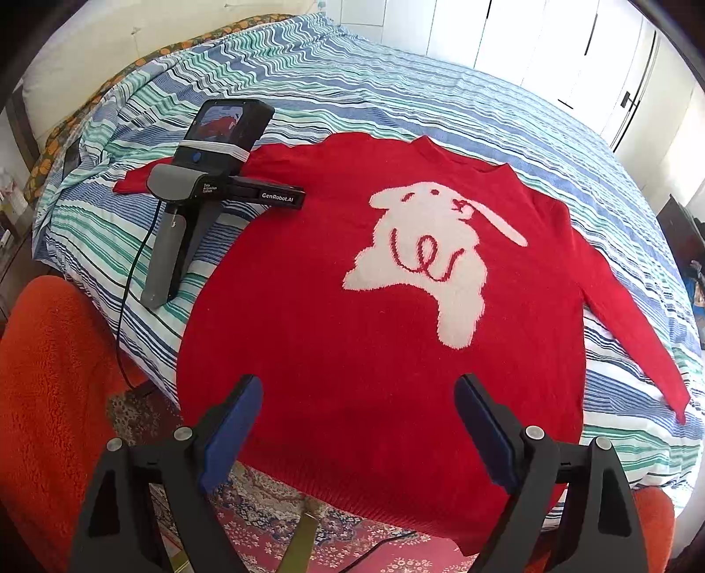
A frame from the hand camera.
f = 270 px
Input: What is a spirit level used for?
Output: A spirit level is used to check whether a surface is level or upright.
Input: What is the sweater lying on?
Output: A striped bedspread
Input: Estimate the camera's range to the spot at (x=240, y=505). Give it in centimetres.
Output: 46.9
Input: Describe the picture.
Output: A red sweater with a white animal design is spread out on a striped bed, with a dark handheld device resting on one sleeve and two gripper jaws in the foreground.
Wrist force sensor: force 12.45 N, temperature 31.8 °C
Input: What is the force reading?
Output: The force reading is 12.45 N.
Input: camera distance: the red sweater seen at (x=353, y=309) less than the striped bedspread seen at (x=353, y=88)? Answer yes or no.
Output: yes
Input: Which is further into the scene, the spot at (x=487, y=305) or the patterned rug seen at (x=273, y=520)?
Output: patterned rug seen at (x=273, y=520)
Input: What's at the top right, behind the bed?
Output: It is a row of white cabinet doors with dark handles.
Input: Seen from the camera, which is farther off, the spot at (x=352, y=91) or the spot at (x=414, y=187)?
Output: spot at (x=352, y=91)
